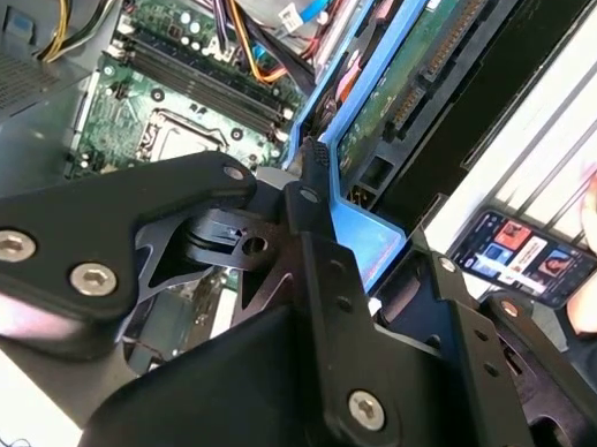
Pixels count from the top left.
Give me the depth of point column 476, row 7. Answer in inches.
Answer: That's 4in.
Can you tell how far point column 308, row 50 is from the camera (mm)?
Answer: I'd estimate 328mm.
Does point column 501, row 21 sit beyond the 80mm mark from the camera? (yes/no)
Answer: Yes.
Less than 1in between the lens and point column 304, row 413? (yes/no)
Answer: No.
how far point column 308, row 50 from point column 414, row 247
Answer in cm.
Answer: Approximately 24cm.
